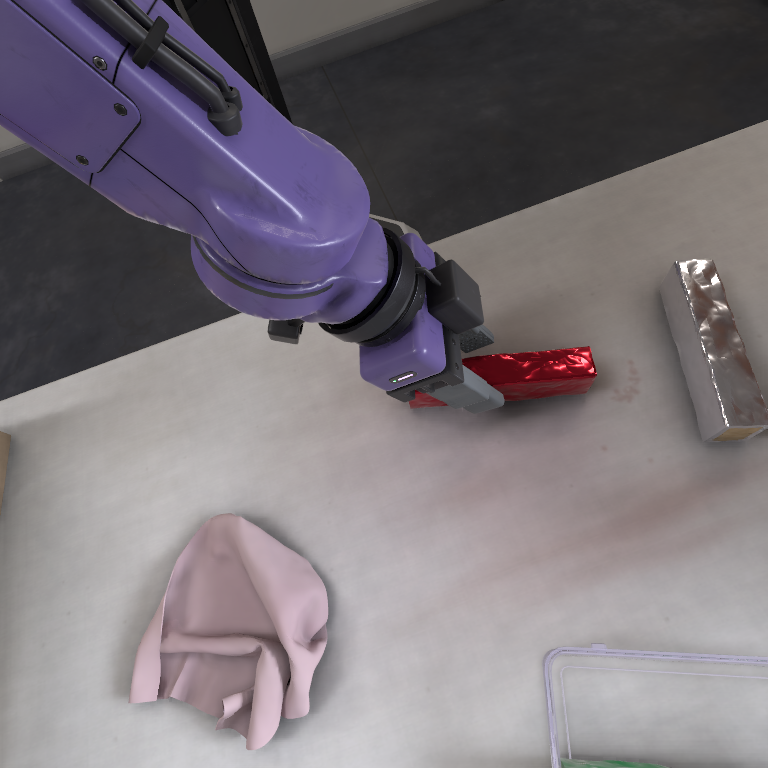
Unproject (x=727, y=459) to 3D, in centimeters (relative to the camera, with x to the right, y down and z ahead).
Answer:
(26.9, 5.9, 35.9)

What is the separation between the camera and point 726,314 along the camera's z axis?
370mm

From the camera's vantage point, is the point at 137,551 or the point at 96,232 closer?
the point at 137,551

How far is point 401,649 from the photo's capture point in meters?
0.336

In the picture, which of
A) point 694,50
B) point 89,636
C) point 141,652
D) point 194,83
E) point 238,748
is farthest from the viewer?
point 694,50

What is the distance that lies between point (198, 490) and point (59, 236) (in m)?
1.831

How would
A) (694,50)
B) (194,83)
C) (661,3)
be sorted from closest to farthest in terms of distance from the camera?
(194,83) → (694,50) → (661,3)

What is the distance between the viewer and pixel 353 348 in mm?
453

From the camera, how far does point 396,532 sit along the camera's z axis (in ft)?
1.219

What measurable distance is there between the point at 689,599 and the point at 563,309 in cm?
25.5

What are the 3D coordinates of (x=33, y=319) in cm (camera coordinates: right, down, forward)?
(-120.9, -22.2, 157.6)

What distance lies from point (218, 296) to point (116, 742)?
0.347 m

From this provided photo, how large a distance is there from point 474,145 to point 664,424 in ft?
5.018

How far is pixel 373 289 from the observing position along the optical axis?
23.9 centimetres

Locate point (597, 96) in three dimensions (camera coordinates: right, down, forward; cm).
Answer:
(76.6, -103.1, 163.9)

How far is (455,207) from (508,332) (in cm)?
120.8

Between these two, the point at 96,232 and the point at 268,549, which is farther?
the point at 96,232

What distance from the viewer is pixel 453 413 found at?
40.8 centimetres

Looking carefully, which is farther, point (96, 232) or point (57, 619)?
point (96, 232)

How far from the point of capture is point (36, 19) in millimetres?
134

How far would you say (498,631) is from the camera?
0.332 m

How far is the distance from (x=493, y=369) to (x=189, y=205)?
0.862 ft

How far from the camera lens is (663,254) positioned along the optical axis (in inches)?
17.59
